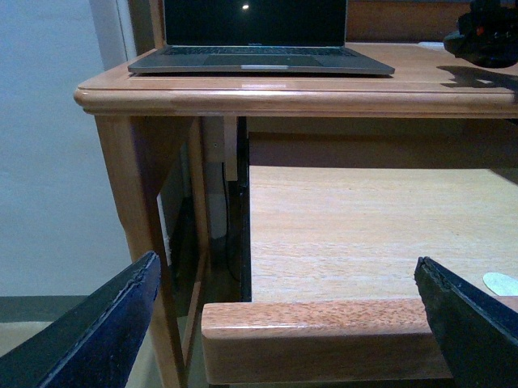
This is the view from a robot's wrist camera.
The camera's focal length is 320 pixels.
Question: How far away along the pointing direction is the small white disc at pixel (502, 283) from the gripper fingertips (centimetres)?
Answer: 6.8 centimetres forward.

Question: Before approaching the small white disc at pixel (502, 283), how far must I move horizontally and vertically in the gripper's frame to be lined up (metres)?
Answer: It's 0.143 metres right and 0.076 metres down in the gripper's frame.

